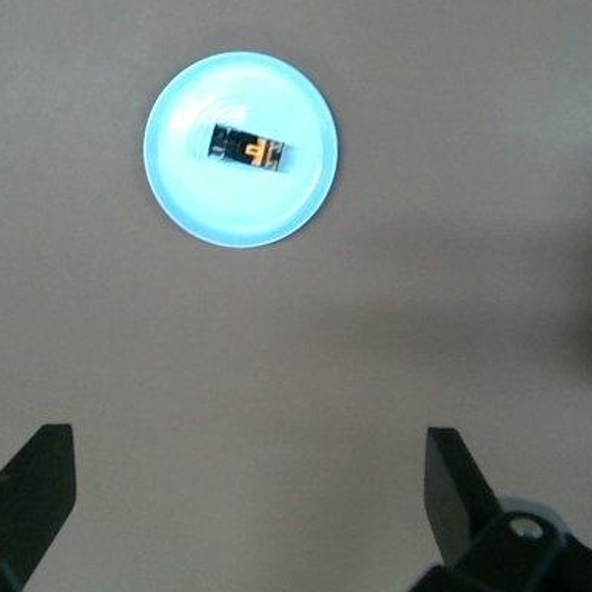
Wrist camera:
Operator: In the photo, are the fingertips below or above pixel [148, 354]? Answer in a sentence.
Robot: The fingertips appear below pixel [148, 354] in the photo.
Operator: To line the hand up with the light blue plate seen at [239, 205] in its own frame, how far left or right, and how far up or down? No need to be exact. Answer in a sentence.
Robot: Move 0.04 meters to the left and 0.05 meters up.
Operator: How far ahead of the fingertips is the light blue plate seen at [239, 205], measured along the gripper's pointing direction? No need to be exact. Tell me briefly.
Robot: 0.43 meters more.
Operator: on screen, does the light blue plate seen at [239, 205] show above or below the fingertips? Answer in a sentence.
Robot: The light blue plate seen at [239, 205] appears above the fingertips in the photo.
